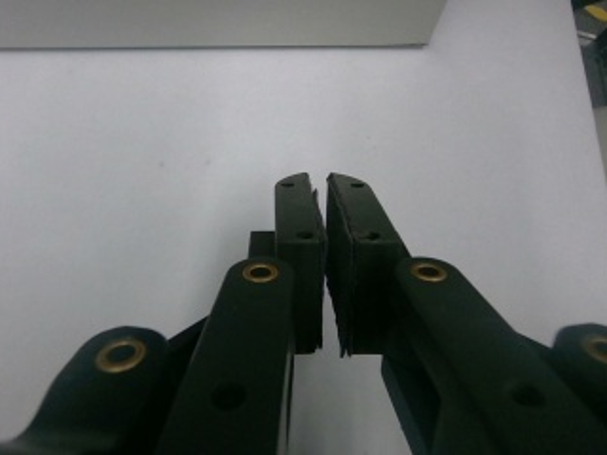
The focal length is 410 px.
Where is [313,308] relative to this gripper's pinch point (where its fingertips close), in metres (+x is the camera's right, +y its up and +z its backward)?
(-0.005, -0.014, 0.032)

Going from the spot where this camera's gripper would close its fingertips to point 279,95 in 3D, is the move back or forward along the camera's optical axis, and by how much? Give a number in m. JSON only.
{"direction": "forward", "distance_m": 0.026}

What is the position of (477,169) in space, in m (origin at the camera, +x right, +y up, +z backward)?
(0.060, 0.020, -0.143)

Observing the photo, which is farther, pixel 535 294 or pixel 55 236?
pixel 535 294

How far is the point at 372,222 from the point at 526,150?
0.325 feet

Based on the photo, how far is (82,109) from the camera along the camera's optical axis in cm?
12.1

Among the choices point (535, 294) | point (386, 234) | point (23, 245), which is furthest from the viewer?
point (535, 294)

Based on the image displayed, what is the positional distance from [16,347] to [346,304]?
0.263 feet

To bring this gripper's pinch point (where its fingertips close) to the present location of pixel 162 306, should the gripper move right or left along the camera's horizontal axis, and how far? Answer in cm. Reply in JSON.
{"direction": "left", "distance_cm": 4.4}

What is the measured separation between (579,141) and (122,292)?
16.8cm

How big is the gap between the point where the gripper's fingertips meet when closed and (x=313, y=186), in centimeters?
2.1

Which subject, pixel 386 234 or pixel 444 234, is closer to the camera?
pixel 386 234

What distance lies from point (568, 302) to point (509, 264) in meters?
0.022

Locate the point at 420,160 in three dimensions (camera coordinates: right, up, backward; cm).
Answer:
(3.9, 2.3, -14.0)

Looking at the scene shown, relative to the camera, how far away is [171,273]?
110mm

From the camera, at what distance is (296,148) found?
132mm

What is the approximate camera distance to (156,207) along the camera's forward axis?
0.116 metres

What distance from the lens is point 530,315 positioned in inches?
5.03

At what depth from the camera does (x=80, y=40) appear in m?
0.127

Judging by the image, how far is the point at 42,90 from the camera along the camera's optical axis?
12.1cm

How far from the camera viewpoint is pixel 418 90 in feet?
0.494

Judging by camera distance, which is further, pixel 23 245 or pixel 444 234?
pixel 444 234

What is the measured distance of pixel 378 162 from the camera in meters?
0.136

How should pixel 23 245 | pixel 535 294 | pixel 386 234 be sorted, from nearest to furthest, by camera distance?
pixel 386 234
pixel 23 245
pixel 535 294

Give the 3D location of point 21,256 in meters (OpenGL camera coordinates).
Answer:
(-0.073, -0.008, -0.104)

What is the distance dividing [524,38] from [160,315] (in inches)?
6.98

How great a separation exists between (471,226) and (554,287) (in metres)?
0.033
